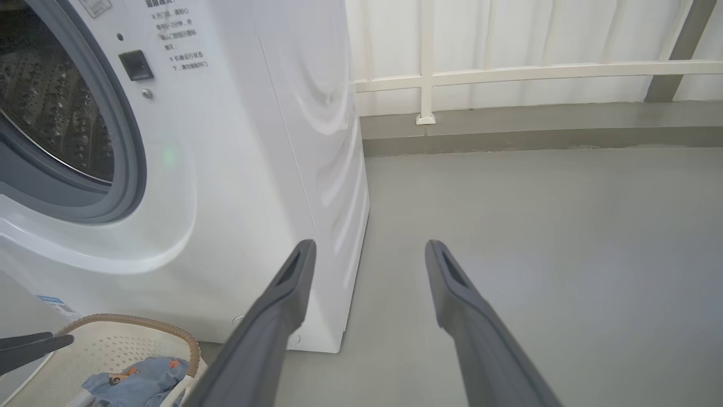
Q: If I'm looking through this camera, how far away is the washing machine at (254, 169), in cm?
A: ~23.4 cm
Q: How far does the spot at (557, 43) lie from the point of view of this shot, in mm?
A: ~837 mm
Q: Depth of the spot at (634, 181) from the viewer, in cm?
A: ~72.8 cm
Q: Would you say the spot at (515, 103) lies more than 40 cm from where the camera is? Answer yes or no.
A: yes
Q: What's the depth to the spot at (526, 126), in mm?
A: ~932 mm
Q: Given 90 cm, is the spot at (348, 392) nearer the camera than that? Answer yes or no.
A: yes
